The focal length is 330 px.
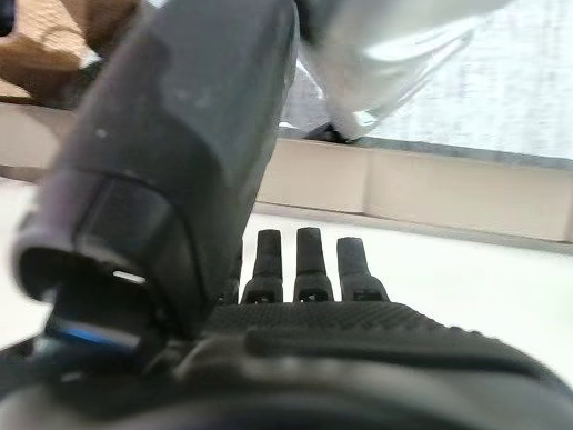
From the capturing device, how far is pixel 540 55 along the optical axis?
543 millimetres

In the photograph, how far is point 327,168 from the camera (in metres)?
0.377

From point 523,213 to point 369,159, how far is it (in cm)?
17.8

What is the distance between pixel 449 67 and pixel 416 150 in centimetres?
13.3

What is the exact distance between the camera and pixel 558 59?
543mm

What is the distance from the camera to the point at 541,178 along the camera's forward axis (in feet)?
1.258

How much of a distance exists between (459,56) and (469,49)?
0.055 feet

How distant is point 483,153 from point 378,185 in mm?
301

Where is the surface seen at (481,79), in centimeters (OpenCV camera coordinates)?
(30.3, -21.2, 55.2)

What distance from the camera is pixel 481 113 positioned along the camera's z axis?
22.11 inches

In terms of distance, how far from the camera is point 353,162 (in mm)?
377

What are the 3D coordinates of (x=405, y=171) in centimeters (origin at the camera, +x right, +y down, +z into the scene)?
(12.9, -4.7, 37.8)

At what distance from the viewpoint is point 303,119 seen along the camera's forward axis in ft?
1.851

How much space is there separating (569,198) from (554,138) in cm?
23.9

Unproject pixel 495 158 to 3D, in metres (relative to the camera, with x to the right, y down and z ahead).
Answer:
(0.338, -0.092, 0.574)

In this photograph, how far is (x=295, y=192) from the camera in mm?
379

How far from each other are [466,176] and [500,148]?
9.93 inches

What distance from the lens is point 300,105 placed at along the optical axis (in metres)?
0.560
